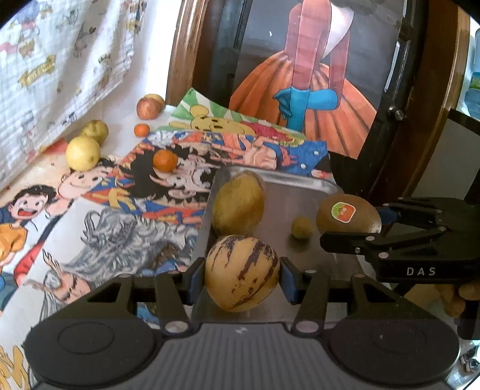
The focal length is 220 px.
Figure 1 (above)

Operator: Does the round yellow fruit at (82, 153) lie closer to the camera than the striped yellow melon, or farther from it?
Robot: farther
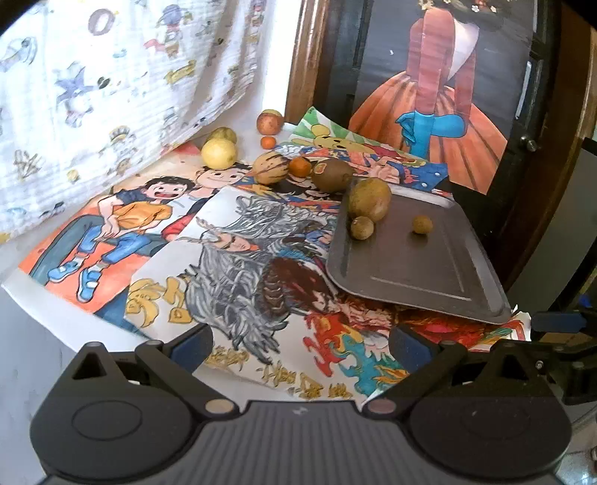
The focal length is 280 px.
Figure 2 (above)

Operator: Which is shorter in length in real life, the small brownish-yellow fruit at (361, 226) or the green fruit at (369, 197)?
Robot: the small brownish-yellow fruit
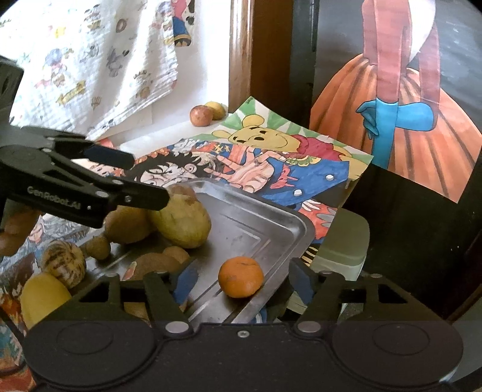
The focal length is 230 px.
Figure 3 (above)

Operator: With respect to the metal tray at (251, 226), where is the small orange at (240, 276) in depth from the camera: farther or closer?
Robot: closer
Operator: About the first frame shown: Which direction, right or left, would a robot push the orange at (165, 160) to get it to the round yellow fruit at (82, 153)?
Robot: left
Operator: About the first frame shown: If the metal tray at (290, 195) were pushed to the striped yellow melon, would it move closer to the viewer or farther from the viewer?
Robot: closer
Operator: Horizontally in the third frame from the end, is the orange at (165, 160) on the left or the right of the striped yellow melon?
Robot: left
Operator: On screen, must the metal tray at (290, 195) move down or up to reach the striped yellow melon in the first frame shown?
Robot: down
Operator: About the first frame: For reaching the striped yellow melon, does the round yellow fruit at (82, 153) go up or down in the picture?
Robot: down
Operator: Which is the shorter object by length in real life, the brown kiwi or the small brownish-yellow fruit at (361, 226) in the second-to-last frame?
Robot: the small brownish-yellow fruit
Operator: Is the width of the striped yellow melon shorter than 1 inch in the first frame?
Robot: no
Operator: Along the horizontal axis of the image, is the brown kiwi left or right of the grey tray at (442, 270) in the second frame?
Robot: left
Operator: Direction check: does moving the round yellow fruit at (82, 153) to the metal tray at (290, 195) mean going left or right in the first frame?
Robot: right
